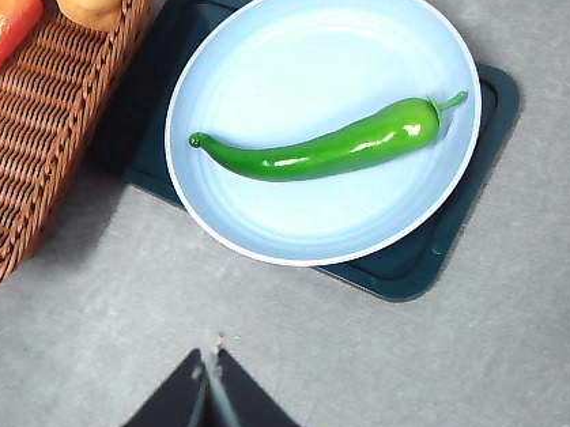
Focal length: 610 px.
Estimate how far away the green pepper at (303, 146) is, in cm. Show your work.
Actual size ≈ 13.9 cm
Edges: (216, 161), (439, 125)
Apparent size = sqrt((439 - 216)^2 + (161 - 125)^2) = 226 px
Distance = focal length * actual size / apparent size = 610 * 13.9 / 226 = 37.5 cm
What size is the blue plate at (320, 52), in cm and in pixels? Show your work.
Actual size ≈ 19.6 cm
Edges: (182, 202), (463, 41)
Apparent size = sqrt((463 - 182)^2 + (202 - 41)^2) = 324 px
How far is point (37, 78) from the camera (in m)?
0.493
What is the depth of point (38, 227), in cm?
40.5
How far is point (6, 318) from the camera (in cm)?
45.4
